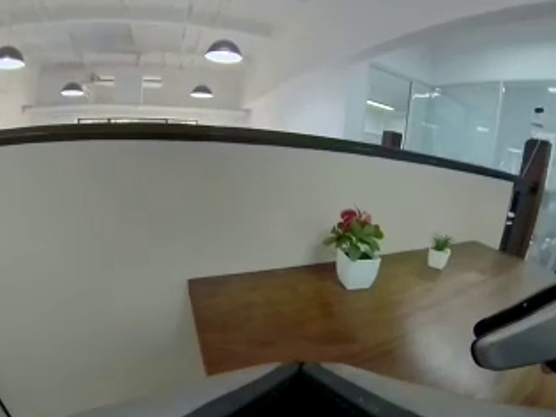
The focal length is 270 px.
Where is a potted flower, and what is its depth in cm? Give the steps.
Pixel: (355, 237)
Edges: (342, 213), (372, 282)
Span in pixels = √((372 − 342)² + (282 − 213)²) = 75 px
Real span ≈ 14.6 cm
Depth = focal length × real span / span in pixels = 270 × 14.6 / 75 = 52.6 cm
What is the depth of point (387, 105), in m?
3.57
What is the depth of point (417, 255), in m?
0.71
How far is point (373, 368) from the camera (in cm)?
30.8
